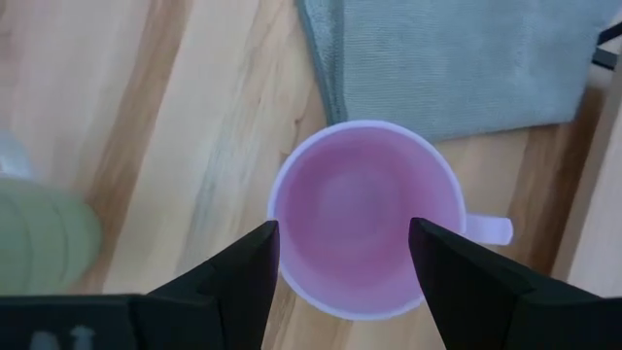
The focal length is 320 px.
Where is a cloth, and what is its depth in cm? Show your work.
Position in the image: (457, 68)
Edges: (316, 70), (587, 70)
Size in the image = 587 - 316 = 271 px
True size ≈ 19.0 cm
Distance = focal length × true size / size in the image = 320 × 19.0 / 271 = 22.4 cm
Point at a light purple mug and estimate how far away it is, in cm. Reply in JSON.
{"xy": [365, 178], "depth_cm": 17.9}
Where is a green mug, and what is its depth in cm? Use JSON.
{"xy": [51, 228], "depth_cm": 16.1}
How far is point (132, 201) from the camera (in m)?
0.221
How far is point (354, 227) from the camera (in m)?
0.184
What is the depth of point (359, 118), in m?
0.214
